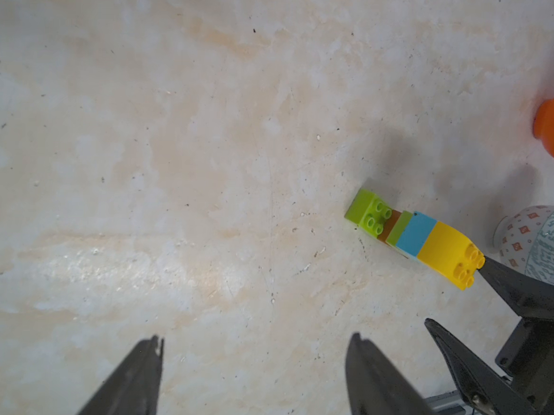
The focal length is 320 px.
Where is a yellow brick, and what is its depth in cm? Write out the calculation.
Location: (449, 254)
Edges: (440, 273), (466, 237)
Apparent size = sqrt((466 - 440)^2 + (273 - 237)^2) = 44 px
Physical size: about 3.1 cm
Distance from the camera = focal length * physical size / apparent size = 320 * 3.1 / 44 = 22.5 cm
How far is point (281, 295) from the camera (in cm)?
29.1
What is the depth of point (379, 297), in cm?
36.3
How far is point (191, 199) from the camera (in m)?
0.23
